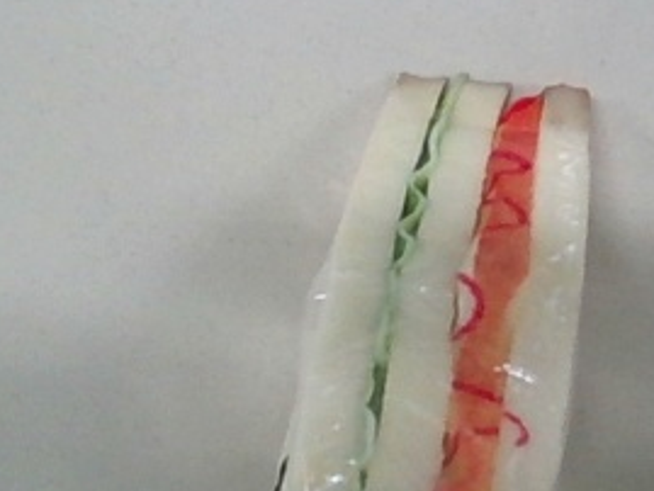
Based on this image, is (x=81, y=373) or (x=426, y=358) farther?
(x=81, y=373)

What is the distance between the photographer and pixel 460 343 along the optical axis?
16.6cm

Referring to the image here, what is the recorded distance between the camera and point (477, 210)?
176 mm

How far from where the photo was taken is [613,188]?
0.221 meters

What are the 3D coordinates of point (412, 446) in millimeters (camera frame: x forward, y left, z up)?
(161, -15, -35)

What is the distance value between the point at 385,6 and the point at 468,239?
75mm

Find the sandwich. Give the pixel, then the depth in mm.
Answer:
[431,424], 162 mm

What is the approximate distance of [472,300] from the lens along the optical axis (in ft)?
0.551

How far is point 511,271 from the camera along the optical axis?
6.69 inches

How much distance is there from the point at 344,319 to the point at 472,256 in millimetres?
26

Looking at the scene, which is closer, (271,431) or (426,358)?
(426,358)

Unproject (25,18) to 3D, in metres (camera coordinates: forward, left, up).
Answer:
(0.236, 0.070, 0.053)

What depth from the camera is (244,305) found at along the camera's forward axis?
24.2cm

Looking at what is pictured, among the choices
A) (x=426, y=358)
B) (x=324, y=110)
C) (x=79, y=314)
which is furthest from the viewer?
(x=79, y=314)

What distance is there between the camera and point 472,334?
6.56 inches

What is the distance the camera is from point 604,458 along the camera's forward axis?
23.5 cm

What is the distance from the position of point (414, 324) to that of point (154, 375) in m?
0.104
